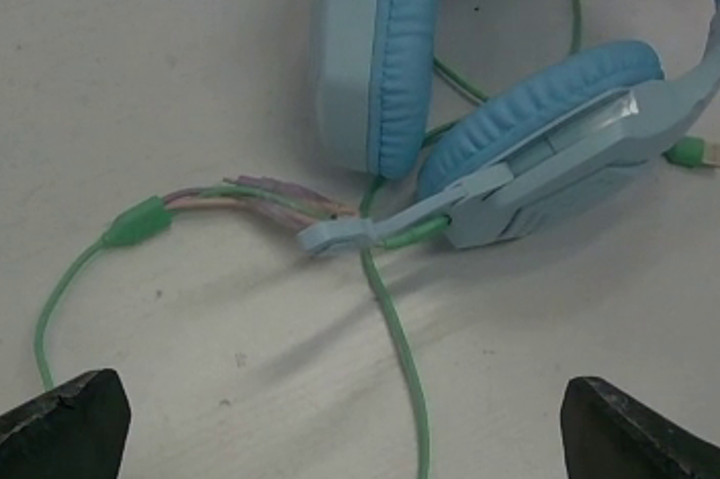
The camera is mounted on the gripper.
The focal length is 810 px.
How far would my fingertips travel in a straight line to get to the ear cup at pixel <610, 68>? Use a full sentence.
The Euclidean distance from the gripper fingertips to the ear cup at pixel <610, 68> is 22.3cm.
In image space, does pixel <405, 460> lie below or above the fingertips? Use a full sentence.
Pixel <405, 460> appears below the fingertips in the 2D image.
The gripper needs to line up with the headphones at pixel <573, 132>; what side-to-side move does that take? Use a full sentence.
The arm's lateral step to align the jaws with the headphones at pixel <573, 132> is 8.4cm to the right.
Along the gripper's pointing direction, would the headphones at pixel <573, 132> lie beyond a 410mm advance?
No.
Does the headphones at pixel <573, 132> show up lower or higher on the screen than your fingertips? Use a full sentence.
In the picture, the headphones at pixel <573, 132> appears higher than the fingertips.
